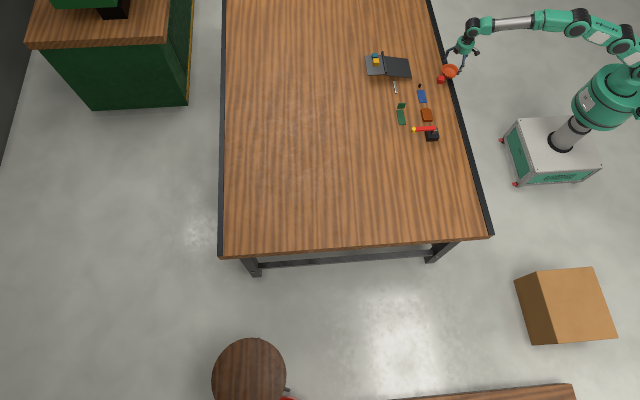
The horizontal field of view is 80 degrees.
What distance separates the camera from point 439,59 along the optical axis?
8.408ft

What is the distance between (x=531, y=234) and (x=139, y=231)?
305.9cm

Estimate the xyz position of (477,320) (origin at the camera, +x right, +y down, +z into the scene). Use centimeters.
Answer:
(113.0, 86.5, 272.6)

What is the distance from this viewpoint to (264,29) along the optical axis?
2.636m

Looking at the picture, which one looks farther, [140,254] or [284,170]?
[140,254]

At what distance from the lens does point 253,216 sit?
209.7cm

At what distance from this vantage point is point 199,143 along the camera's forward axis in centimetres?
324.9

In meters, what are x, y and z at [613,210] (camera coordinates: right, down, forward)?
(2.382, 0.085, 3.083)

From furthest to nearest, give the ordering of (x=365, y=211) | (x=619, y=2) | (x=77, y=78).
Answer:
(x=619, y=2), (x=77, y=78), (x=365, y=211)

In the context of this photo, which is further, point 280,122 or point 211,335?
point 211,335

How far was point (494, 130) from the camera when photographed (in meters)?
3.361

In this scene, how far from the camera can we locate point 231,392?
82.29 inches

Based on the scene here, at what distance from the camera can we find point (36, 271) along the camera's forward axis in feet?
9.181

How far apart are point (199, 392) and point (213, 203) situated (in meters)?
1.352

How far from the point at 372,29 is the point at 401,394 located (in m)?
2.498

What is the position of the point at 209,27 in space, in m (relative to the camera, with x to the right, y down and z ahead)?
(-1.096, -1.711, 3.767)

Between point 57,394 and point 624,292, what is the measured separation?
4.043 metres

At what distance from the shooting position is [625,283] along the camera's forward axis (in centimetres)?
285.2

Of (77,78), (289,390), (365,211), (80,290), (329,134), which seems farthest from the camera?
(77,78)

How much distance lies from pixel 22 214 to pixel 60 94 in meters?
1.154

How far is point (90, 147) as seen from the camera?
321.2 centimetres

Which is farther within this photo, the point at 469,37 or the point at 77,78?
the point at 77,78

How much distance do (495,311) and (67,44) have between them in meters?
3.536
